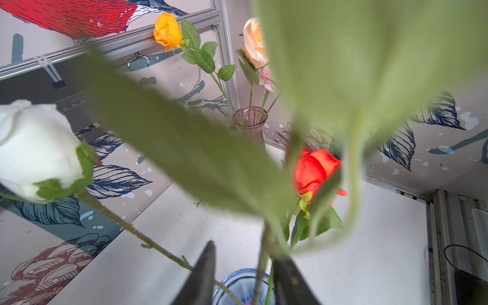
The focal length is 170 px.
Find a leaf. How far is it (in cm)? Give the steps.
Location: (116, 180)
Opposite edges: (119, 166), (119, 196)
Size in the image = 196 - 166 = 30 px
Physical size: about 8.4 cm
Distance from the camera = focal length * physical size / size in the image = 170 * 8.4 / 30 = 47.6 cm
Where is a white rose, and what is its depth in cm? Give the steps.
Location: (43, 153)
Opposite edges: (47, 104), (47, 202)
Size in the image = 202 - 104 = 98 px
Physical size: about 5.7 cm
Distance from the camera = focal length * physical size / size in the image = 170 * 5.7 / 98 = 9.9 cm
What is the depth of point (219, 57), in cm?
64.0
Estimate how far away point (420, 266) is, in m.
0.38
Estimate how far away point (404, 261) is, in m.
0.39
